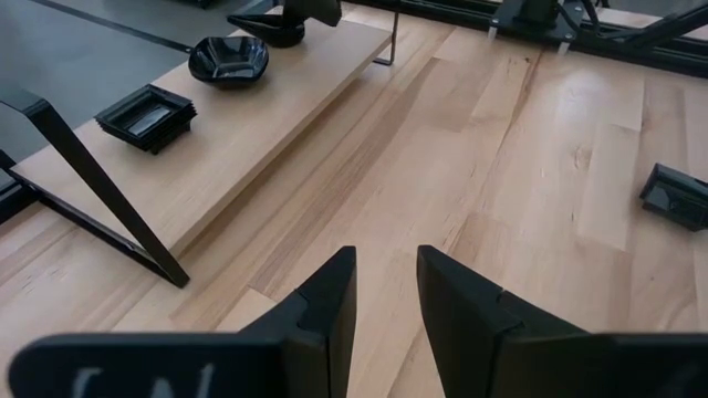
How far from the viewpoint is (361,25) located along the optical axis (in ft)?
1.654

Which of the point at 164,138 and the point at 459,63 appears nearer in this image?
the point at 164,138

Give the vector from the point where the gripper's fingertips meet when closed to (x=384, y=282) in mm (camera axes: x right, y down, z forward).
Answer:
(13, 47, 191)

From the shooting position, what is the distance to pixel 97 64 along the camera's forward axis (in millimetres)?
2340

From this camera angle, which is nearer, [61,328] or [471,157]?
[61,328]

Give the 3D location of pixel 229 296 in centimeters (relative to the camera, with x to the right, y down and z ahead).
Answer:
(-10.5, 7.7, 29.3)

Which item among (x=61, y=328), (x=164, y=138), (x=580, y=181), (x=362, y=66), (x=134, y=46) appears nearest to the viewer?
(x=61, y=328)

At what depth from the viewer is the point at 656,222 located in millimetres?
335

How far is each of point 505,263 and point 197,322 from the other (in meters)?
0.258

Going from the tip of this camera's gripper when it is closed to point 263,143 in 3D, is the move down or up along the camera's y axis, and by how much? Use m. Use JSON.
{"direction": "up", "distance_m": 0.077}

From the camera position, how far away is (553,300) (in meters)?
0.287

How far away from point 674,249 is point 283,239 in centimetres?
35.1

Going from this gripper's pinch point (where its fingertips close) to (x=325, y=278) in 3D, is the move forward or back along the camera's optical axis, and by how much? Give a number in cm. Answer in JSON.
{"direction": "back", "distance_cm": 2.8}

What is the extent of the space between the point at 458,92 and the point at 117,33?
10.128ft

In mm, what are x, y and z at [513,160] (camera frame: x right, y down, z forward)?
(171, -46, 390)

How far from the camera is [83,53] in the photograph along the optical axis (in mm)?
2438

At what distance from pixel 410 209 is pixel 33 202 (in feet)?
1.237

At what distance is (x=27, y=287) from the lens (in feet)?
0.980

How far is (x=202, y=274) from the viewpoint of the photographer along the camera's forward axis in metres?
0.307

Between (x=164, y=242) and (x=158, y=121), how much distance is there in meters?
0.120

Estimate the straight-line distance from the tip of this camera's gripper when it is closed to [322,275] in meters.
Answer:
0.032

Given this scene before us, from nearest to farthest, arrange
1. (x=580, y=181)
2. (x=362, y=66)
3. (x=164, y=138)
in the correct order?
(x=164, y=138)
(x=580, y=181)
(x=362, y=66)

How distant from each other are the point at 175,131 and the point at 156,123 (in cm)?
1.9

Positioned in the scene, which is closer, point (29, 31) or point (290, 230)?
point (290, 230)

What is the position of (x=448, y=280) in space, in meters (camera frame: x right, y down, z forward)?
(0.020, 0.017, 0.079)

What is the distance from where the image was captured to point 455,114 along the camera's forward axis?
44.6cm

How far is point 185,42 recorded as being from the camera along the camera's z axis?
253.1 centimetres
